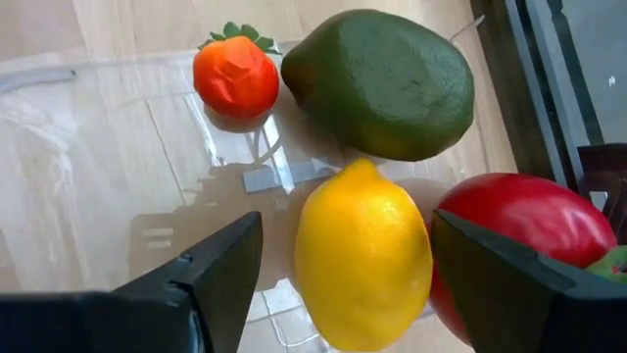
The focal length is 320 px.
1. What is the lateral distance, with direction, from the gripper tips to the lemon at (x=362, y=256)? Measure in cm.
0.5 centimetres right
2. how far should the hand go to the side and up or down to be in front of the avocado at (x=381, y=83)
Measure in cm.
1.4 centimetres right and 4.8 centimetres up
3. Along the line the hand is pointing, how far ahead of the fingertips does the avocado at (x=381, y=83) lie? Measure in cm.
1.8 centimetres
